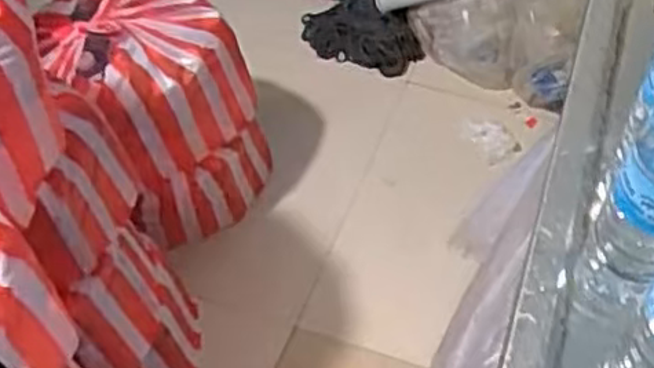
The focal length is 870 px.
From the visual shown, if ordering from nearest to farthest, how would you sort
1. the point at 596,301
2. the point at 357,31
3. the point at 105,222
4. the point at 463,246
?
the point at 596,301 < the point at 105,222 < the point at 463,246 < the point at 357,31

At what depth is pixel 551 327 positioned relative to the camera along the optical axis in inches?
22.95

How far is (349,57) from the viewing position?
6.410ft

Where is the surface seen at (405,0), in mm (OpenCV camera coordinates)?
(176, -413, 1938)

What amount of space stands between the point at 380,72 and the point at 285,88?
0.699 ft

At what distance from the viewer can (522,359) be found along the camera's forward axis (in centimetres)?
57.1

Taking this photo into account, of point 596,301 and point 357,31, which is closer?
point 596,301

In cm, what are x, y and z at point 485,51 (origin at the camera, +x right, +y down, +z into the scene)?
(34.0, -28.5, 183.6)

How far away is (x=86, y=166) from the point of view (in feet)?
3.649

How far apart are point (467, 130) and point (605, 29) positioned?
1.120m

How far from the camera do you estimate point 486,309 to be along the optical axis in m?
1.029

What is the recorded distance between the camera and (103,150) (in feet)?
3.861

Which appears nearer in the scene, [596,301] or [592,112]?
[596,301]

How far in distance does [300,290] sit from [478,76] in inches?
24.46

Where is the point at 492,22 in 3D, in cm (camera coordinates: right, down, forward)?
(34.9, -34.2, 180.5)

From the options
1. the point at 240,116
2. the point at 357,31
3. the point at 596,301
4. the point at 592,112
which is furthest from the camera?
the point at 357,31

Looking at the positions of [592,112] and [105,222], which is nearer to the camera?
[592,112]

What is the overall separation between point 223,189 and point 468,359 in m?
0.756

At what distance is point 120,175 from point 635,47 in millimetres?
748

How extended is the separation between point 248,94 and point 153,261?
319mm

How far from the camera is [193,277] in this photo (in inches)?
63.50

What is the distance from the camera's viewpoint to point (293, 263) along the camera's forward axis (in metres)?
1.627

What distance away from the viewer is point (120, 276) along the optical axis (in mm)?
1221
